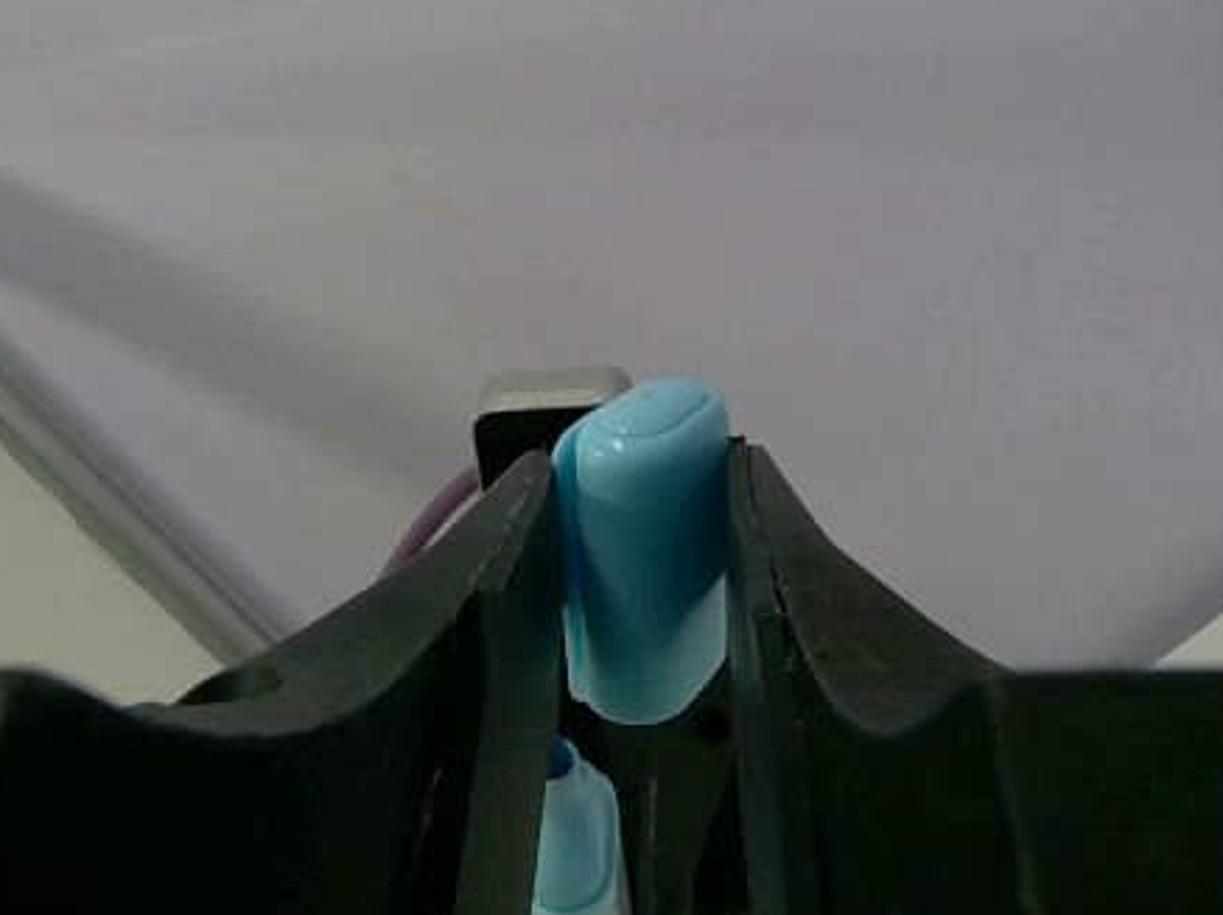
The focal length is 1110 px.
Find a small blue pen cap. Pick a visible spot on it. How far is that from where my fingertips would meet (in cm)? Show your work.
Where the fingertips would meet: at (646, 473), depth ~ 14.9 cm
Small blue pen cap: at (639, 468), depth ~ 13.5 cm
Ahead = object depth - fingertip depth = 13.5 - 14.9 = -1.4 cm
Right of the fingertips ~ 0.0 cm
Down from the fingertips ~ -0.2 cm
Total distance = sqrt(ahead**2 + right**2 + down**2) = sqrt((-1.4)**2 + 0.0**2 + (-0.2)**2) = 1.4 cm
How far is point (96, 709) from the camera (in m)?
0.04
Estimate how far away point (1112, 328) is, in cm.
65.2
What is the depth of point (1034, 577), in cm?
69.4
